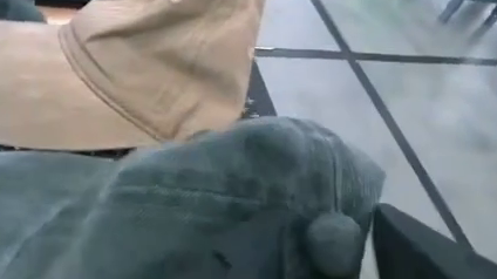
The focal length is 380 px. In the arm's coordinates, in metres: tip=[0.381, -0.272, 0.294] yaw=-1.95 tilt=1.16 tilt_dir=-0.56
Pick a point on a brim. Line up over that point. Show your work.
Brim: pixel (4, 88)
Going straight down, the gripper lands at: (323, 224)
Gap right in the image ≈ -0.149 m
Gap up in the image ≈ 0.119 m
Image right, in the arm's axes = (cos(yaw), sin(yaw)) = (cos(-1.95), sin(-1.95)) = (-0.370, -0.929)
Image up, in the arm's axes = (-sin(yaw), cos(yaw)) = (0.929, -0.370)
Move = gap right * image right + gap up * image up = -0.149 * (-0.370, -0.929) + 0.119 * (0.929, -0.370) = (0.166, 0.094) m
Target = tip + move = (0.381, -0.272) + (0.166, 0.094) = (0.547, -0.178) m
Length of the move = sqrt(0.166^2 + 0.094^2) = 0.191 m
Lined up already (within 0.02 m)? 0.191 >= 0.02, so no
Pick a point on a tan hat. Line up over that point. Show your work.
Tan hat: pixel (127, 79)
Going straight down, the gripper lands at: (323, 224)
Gap right in the image ≈ -0.087 m
Gap up in the image ≈ 0.142 m
Image right, in the arm's axes = (cos(yaw), sin(yaw)) = (cos(-1.95), sin(-1.95)) = (-0.370, -0.929)
Image up, in the arm's axes = (-sin(yaw), cos(yaw)) = (0.929, -0.370)
Move = gap right * image right + gap up * image up = -0.087 * (-0.370, -0.929) + 0.142 * (0.929, -0.370) = (0.164, 0.028) m
Target = tip + move = (0.381, -0.272) + (0.164, 0.028) = (0.545, -0.244) m
Length of the move = sqrt(0.164^2 + 0.028^2) = 0.166 m
Lined up already (within 0.02 m)? 0.166 >= 0.02, so no
